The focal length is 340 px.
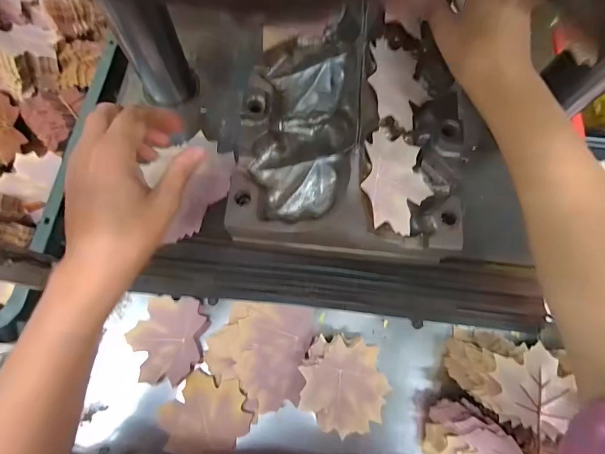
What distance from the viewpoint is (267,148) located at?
0.29m

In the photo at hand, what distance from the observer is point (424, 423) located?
1.247 ft

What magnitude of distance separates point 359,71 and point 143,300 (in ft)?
1.16

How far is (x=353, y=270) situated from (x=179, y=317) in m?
0.20

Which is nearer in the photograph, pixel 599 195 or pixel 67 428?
pixel 599 195

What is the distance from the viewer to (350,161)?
0.24 m

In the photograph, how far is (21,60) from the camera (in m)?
0.44

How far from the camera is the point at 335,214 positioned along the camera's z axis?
0.24m

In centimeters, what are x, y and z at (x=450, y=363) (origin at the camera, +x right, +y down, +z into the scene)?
(17.0, 15.7, 39.2)

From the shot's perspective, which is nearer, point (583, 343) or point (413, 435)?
point (583, 343)

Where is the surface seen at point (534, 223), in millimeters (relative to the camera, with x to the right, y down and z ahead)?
(158, -2, 232)

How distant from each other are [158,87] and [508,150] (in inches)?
12.53

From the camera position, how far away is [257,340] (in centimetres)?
38.3

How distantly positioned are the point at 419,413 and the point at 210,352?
0.812ft

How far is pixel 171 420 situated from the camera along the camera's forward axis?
36.7 centimetres

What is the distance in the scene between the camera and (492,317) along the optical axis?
14.79 inches

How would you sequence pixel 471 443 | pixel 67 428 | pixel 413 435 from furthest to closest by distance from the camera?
pixel 413 435, pixel 471 443, pixel 67 428

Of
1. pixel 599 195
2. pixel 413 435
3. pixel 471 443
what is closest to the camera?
pixel 599 195

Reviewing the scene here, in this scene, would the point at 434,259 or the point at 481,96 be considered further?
the point at 434,259

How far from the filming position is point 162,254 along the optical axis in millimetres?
346

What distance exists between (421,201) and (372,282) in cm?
12.3

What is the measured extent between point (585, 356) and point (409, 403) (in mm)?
223

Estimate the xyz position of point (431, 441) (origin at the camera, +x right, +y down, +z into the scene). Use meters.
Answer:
(0.138, 0.229, 0.362)
